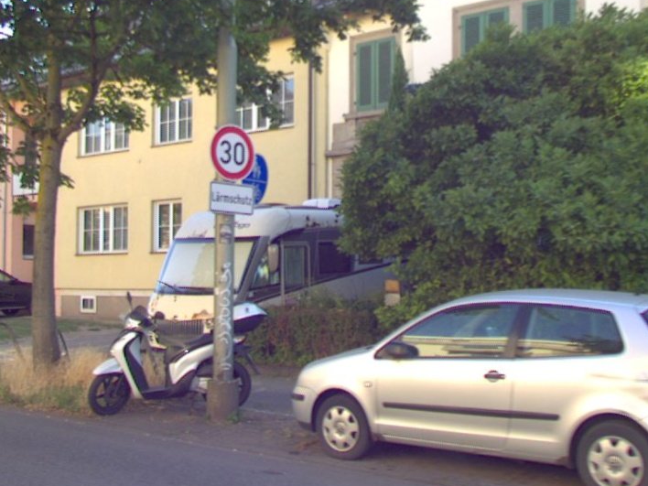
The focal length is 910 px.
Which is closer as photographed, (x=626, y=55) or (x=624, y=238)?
(x=624, y=238)

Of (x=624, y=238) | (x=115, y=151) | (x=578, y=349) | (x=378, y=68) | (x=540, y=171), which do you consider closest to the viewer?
(x=578, y=349)

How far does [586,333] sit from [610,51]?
6033 millimetres

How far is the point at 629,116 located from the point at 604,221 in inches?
115

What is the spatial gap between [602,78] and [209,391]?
6205 mm

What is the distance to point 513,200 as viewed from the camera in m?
11.0

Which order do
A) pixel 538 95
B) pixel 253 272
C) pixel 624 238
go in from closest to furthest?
pixel 624 238 < pixel 538 95 < pixel 253 272

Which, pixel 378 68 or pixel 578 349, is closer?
pixel 578 349

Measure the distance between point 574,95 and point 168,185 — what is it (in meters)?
16.2

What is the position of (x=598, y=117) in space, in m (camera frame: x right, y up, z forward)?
(3.55, 1.57, 12.04)

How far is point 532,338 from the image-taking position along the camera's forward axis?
697 centimetres

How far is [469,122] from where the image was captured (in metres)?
12.5

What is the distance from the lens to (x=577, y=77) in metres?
11.8

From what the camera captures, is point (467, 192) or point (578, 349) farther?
point (467, 192)

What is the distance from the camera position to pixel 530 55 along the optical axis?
12.2m

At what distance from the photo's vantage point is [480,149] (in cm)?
1260

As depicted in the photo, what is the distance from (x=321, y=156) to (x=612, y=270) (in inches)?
506

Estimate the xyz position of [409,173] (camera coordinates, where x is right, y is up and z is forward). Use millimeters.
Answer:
(1139, 896, 12299)

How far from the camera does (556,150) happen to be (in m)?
10.9

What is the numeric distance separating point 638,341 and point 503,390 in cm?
107

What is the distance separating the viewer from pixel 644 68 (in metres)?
11.4

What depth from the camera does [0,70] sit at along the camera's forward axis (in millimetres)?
10730

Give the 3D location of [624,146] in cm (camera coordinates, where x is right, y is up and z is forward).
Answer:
(342, 106, 1061)
